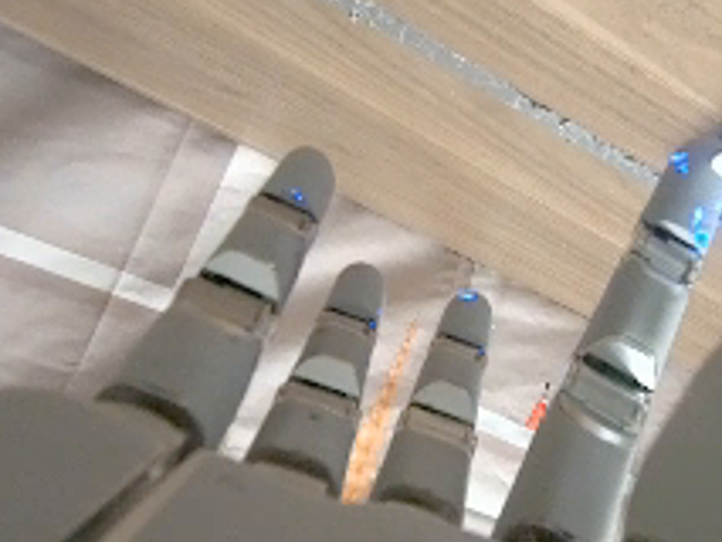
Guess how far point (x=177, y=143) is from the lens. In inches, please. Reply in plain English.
Point (x=177, y=143) has a depth from the camera of 24.2 inches.
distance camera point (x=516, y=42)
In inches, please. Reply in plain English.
The depth of point (x=516, y=42) is 13.6 inches.
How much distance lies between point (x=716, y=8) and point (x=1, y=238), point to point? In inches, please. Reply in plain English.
The Euclidean distance from point (x=716, y=8) to point (x=1, y=238) measures 19.3 inches.
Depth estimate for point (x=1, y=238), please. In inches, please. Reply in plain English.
The estimated depth of point (x=1, y=238) from the camera is 22.9 inches.
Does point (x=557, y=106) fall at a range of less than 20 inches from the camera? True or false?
True.
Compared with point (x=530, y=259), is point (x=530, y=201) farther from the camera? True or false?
False.
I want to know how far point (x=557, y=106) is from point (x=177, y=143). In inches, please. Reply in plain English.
The distance from point (x=557, y=106) to point (x=177, y=143) is 13.1 inches.
